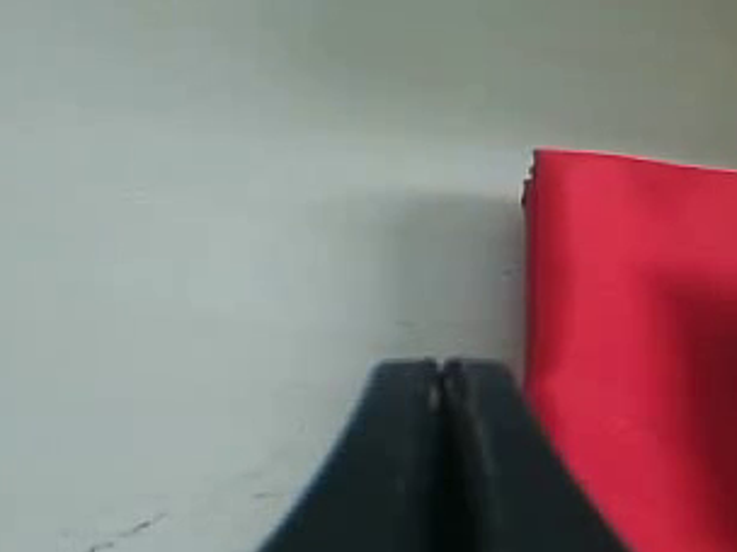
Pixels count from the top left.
Prompt: How much is the distance from the bare desk at pixel (105,161) to the spot at (158,139)?
Response: ~25 millimeters

Prompt: Please give distance of the spot at (590,73) from the spot at (255,311).
Response: ~218 millimeters

Prompt: what depth is the bare desk at pixel (105,161) at
Response: ~487 millimeters

Prompt: Which one's further back, the spot at (663,170) or the spot at (493,127)?
Response: The spot at (493,127)

